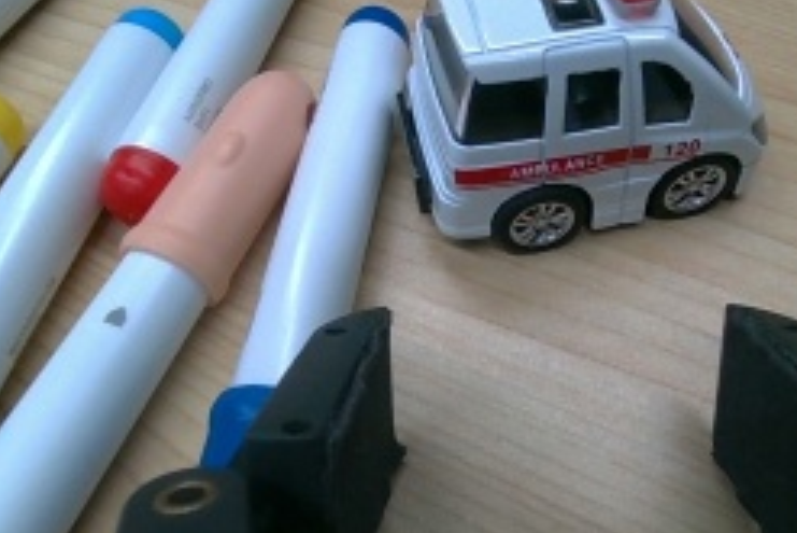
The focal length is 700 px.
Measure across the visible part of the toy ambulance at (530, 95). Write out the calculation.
Actual size ≈ 5.9 cm
Opposite edges: (405, 123), (732, 50)
Size in the image = √((732 - 405)² + (123 - 50)²) = 335 px
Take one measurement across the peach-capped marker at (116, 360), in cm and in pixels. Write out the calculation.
Actual size ≈ 1.4 cm
Opposite edges: (72, 330), (155, 387)
Size in the image = √((155 - 72)² + (387 - 330)²) = 101 px
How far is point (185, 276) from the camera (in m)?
0.114
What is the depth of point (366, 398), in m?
0.076
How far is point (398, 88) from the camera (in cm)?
13.6
